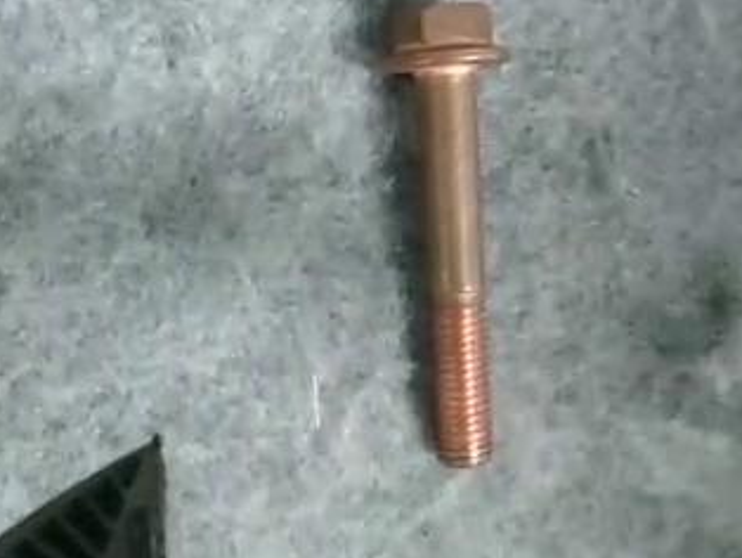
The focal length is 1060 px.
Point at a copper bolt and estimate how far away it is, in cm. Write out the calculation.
Pixel: (450, 228)
Endpoints: (432, 406), (449, 0)
Span in the image = sqrt((449 - 432)^2 + (406 - 0)^2) = 406 px
Real span ≈ 6.7 cm
Distance from the camera = focal length * real span / span in the image = 1060 * 6.7 / 406 = 17.5 cm
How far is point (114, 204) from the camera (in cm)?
17.3
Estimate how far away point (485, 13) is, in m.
0.170
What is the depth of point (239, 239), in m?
0.176
